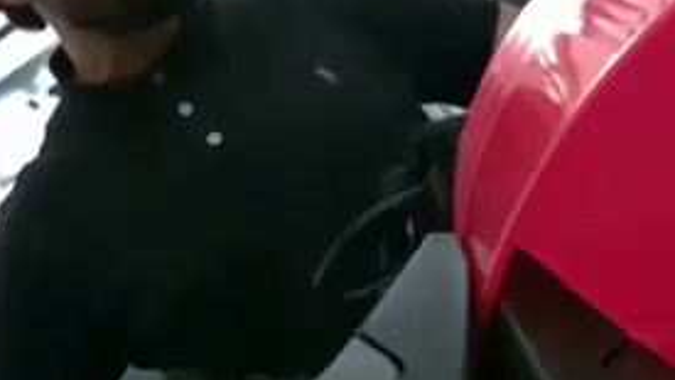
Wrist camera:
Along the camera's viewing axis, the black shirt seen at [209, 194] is 68 cm out.
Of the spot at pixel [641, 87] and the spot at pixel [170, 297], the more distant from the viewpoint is the spot at pixel [170, 297].
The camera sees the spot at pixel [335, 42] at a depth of 75 cm.
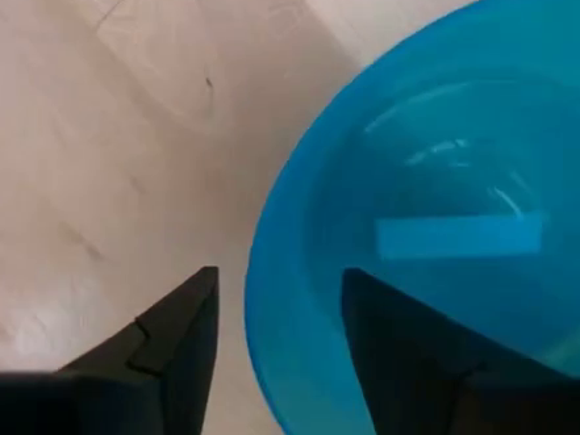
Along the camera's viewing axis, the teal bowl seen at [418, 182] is 12 cm out.
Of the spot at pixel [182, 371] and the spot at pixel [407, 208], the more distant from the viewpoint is the spot at pixel [407, 208].
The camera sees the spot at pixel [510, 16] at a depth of 11 cm.
